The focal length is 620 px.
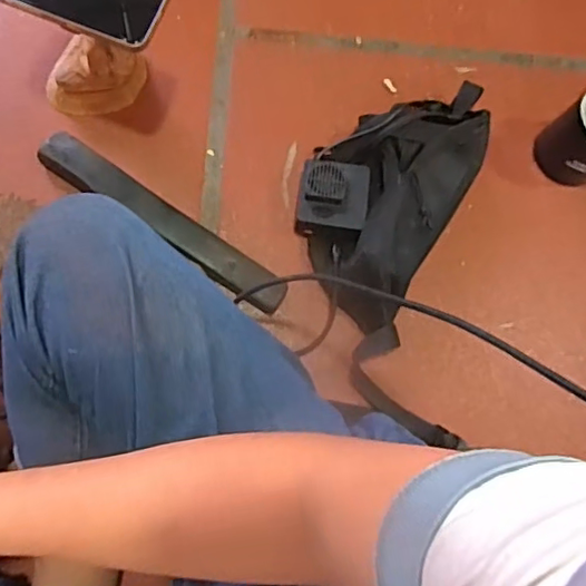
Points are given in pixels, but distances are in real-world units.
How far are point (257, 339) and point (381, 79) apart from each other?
0.41 meters

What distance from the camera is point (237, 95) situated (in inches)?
27.85

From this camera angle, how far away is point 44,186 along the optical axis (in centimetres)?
64.6

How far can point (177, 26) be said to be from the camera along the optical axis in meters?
0.71

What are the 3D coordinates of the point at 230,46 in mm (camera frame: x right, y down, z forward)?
(-75, -297, 722)

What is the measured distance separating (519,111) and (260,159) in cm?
31.4

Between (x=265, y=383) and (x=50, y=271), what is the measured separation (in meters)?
0.17

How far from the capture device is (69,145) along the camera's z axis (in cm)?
64.0

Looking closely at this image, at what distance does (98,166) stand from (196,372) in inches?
12.31

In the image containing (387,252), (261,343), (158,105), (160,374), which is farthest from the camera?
(158,105)

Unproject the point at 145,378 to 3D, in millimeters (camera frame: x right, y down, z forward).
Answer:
(-101, 57, 422)

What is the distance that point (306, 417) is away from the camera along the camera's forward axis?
0.47 m

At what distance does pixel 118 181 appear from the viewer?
642mm

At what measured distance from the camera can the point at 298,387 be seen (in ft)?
1.59

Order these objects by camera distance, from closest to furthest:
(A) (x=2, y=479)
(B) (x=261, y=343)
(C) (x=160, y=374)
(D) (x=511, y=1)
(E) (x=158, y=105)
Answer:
(A) (x=2, y=479)
(C) (x=160, y=374)
(B) (x=261, y=343)
(E) (x=158, y=105)
(D) (x=511, y=1)

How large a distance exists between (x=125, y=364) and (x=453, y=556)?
24.9cm

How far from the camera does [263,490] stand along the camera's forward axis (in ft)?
1.09

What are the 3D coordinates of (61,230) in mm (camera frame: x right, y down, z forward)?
(-164, -44, 424)

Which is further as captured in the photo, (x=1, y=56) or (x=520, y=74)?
(x=520, y=74)

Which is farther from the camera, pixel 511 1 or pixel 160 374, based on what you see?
pixel 511 1

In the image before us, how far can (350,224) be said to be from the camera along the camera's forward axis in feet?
2.13

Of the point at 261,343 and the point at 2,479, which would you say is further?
the point at 261,343

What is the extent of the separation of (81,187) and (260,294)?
225mm
